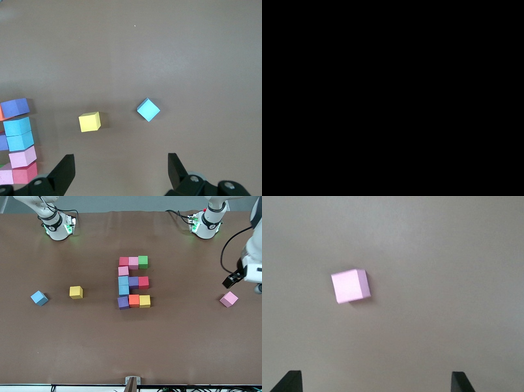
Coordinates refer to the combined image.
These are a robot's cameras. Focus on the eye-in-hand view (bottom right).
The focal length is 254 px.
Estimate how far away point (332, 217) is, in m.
0.605
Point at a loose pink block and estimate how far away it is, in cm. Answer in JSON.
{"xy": [351, 286], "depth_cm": 54.3}
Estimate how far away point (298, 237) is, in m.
0.626
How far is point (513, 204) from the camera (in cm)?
52.2
